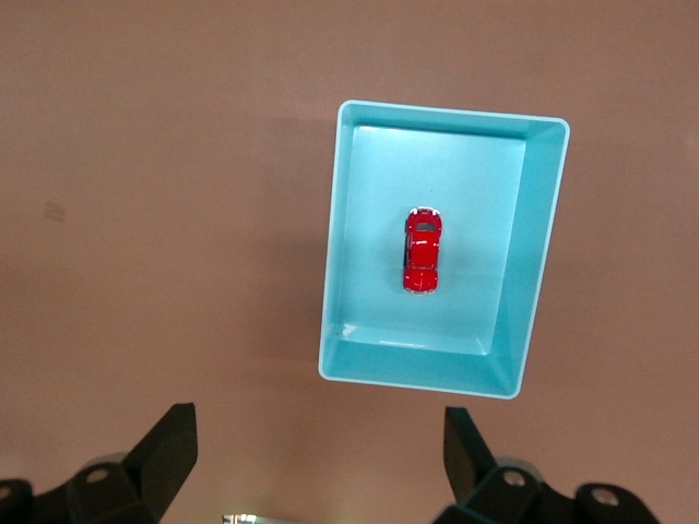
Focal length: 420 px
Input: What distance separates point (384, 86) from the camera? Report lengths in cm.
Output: Looks like 53.0 cm.
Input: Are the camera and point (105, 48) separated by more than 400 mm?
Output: yes
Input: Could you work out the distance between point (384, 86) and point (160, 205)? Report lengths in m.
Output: roughly 0.341 m
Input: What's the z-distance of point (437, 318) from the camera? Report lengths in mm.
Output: Point (437, 318) sits about 584 mm away.
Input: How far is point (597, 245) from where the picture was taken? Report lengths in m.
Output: Roughly 0.553 m from the viewpoint.
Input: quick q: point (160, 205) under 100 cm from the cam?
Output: yes
